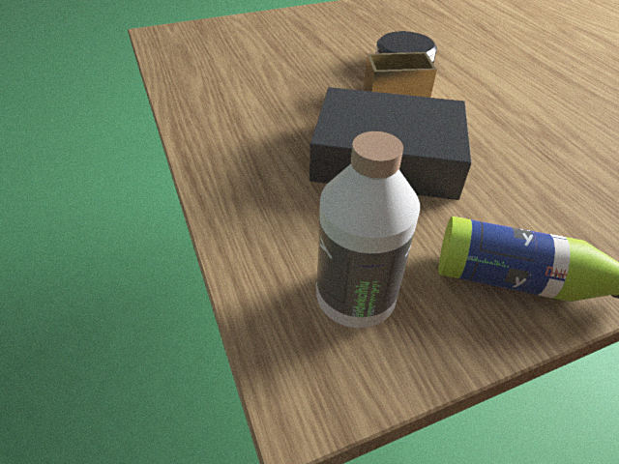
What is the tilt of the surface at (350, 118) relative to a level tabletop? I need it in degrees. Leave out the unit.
0

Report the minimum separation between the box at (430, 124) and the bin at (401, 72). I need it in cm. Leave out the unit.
5.4

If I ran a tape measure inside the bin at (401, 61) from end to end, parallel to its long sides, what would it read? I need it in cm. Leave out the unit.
7.2

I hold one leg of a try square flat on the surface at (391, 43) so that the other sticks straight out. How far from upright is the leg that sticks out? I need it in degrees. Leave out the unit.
0

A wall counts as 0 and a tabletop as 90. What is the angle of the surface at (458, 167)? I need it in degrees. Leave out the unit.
0

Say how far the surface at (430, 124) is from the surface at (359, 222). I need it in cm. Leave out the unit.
23.7

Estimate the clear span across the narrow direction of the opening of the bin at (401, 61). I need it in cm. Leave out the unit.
4.2

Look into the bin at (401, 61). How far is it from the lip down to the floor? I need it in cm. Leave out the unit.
4.2

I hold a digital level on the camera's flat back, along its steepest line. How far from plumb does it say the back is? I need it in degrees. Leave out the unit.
46

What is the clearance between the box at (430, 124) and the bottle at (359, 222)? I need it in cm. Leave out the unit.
10.2

